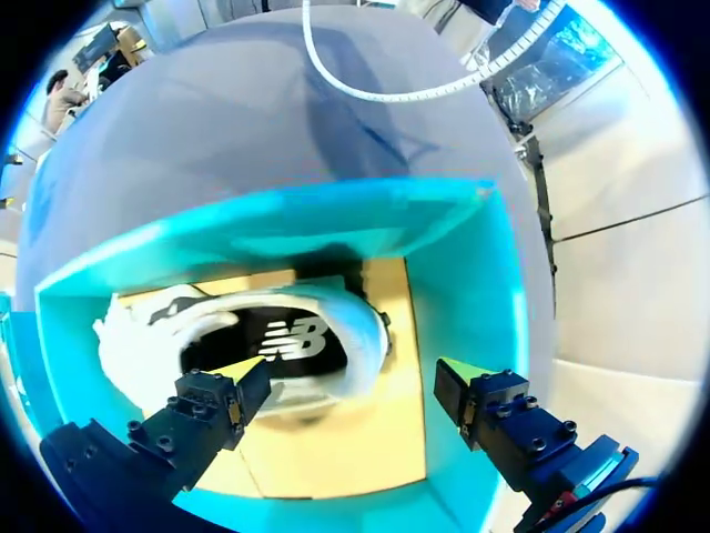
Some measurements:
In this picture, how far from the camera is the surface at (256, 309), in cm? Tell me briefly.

The distance from the camera to the surface at (256, 309) is 16.2 centimeters.

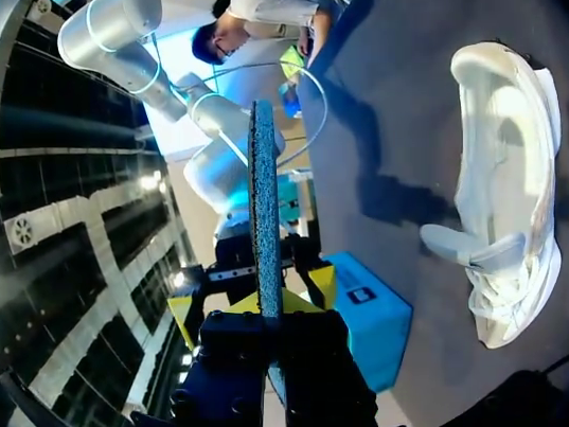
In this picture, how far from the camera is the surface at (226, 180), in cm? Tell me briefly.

The distance from the camera to the surface at (226, 180) is 34.8 centimeters.

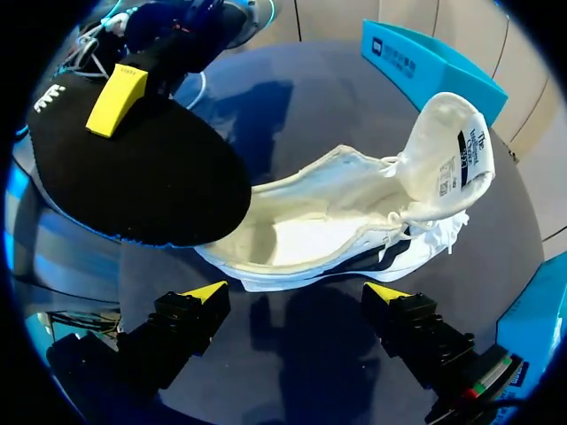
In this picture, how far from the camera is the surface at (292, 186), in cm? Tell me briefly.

The distance from the camera to the surface at (292, 186) is 14.3 centimeters.

